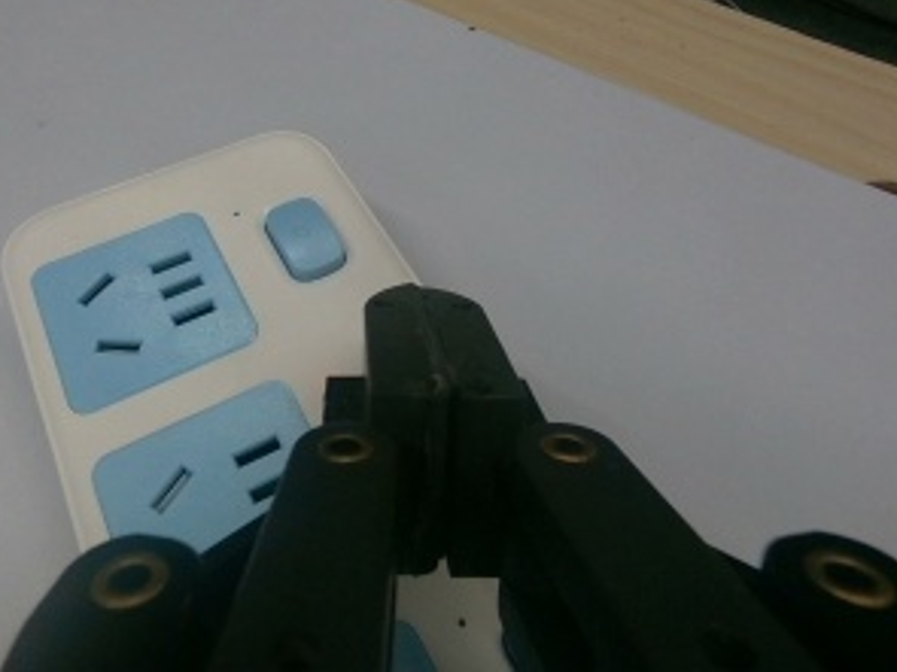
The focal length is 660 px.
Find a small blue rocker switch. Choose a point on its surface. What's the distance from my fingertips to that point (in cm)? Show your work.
Where the fingertips would meet: at (412, 357), depth: about 11.2 cm
Small blue rocker switch: at (305, 235), depth: about 12.7 cm
Ahead = object depth - fingertip depth = 12.7 - 11.2 = 1.5 cm
Right of the fingertips: about -1.9 cm
Down from the fingertips: about -2.2 cm
Distance = sqrt(ahead^2 + right^2 + down^2) = sqrt(1.5^2 + (-1.9)^2 + (-2.2)^2) = 3.3 cm
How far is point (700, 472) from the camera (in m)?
0.135
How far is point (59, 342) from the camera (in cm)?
11.6
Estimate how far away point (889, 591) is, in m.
0.056
